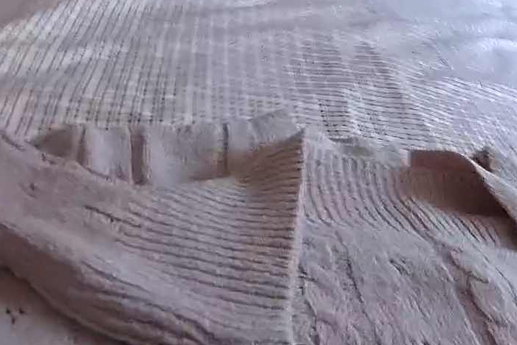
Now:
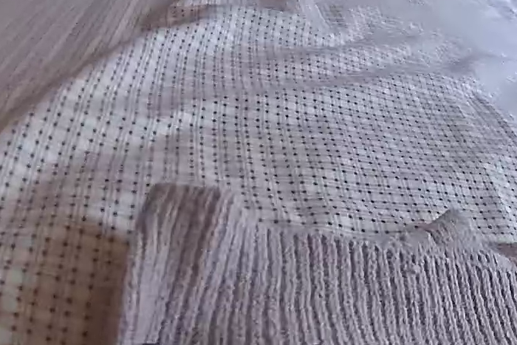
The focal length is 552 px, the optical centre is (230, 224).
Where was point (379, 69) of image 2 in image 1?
[274, 23]
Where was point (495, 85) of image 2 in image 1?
[393, 39]
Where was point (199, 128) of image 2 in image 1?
[95, 60]
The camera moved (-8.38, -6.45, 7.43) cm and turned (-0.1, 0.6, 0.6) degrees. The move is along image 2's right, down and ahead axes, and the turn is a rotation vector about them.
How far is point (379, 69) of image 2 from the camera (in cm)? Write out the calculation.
Same point in image 1: (274, 23)
Lens distortion: too large to triangulate
Depth ≈ 41.5 cm
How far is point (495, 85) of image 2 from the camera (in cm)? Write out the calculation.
Same point in image 1: (393, 39)
Lens distortion: too large to triangulate
Depth ≈ 45.3 cm
